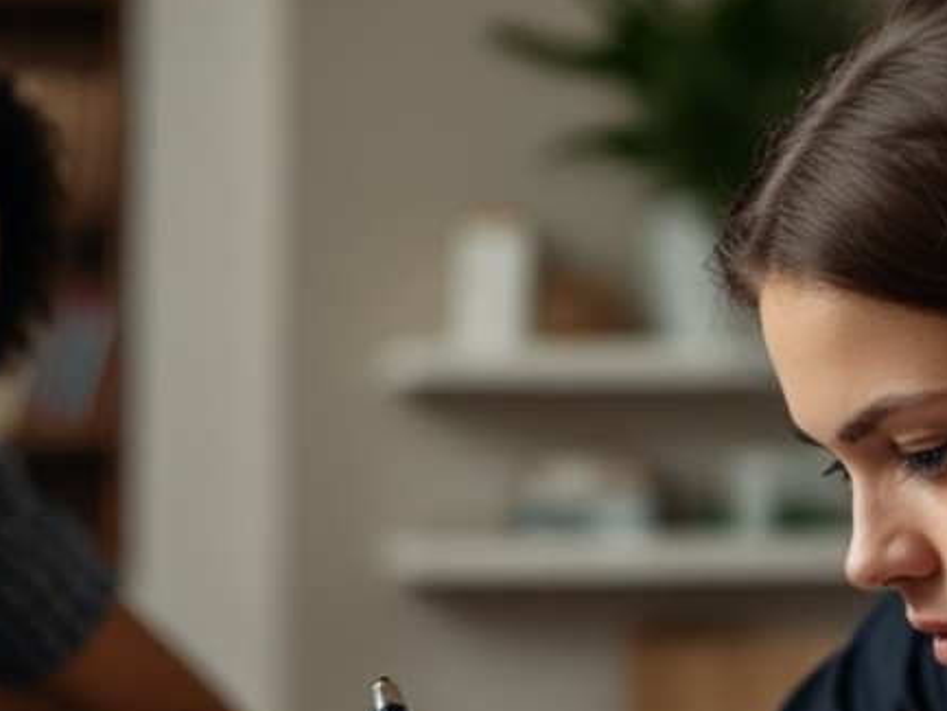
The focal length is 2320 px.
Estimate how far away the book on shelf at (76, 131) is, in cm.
405.9
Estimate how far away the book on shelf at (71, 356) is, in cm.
409.4
